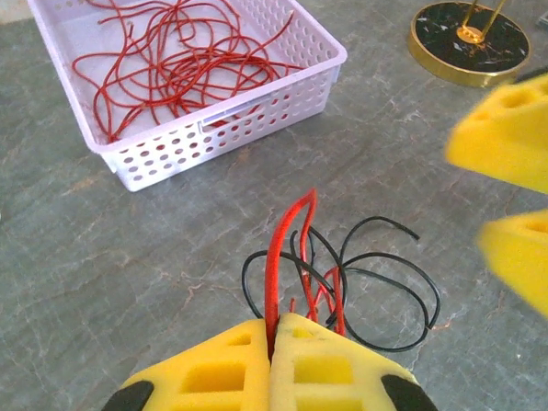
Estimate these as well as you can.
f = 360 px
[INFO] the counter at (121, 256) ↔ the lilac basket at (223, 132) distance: 150 mm
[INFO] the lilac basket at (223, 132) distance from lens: 355 mm
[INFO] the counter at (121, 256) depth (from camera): 327 mm
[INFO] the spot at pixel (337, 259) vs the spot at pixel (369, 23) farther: the spot at pixel (369, 23)
